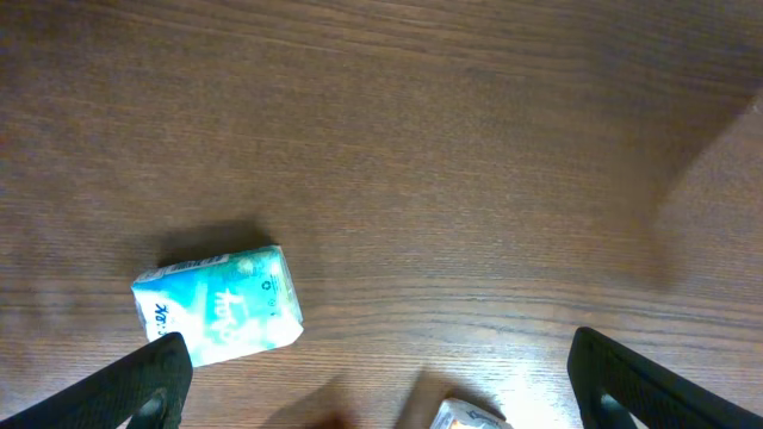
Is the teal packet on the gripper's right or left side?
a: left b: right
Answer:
a
